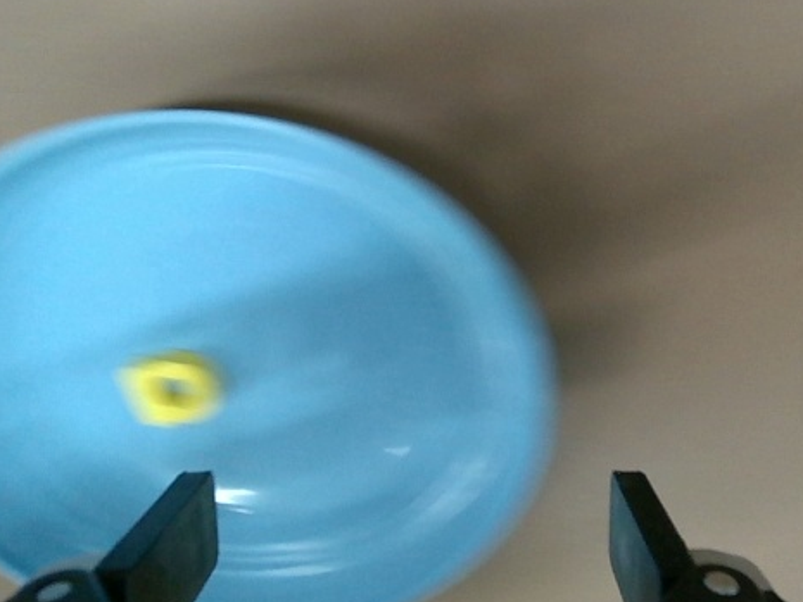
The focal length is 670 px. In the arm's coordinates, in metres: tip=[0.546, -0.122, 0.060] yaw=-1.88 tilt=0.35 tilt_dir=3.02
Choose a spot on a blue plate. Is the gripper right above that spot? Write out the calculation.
Blue plate: at (370, 338)
Where the gripper would land: (412, 350)
Error right in the image ≈ -0.014 m
Error up in the image ≈ 0.005 m
Image right, in the arm's axes = (cos(yaw), sin(yaw)) = (cos(-1.88), sin(-1.88)) = (-0.304, -0.953)
Image up, in the arm's axes = (-sin(yaw), cos(yaw)) = (0.953, -0.304)
Move = error right · image right + error up · image up = -0.014 · (-0.304, -0.953) + 0.005 · (0.953, -0.304) = (0.009, 0.012) m
Goal = tip + move = (0.546, -0.122) + (0.009, 0.012) = (0.555, -0.110) m
Distance to move = √(0.009² + 0.012²) = 0.015 m
Lined up (within 0.02 m)? 0.015 < 0.02, so yes
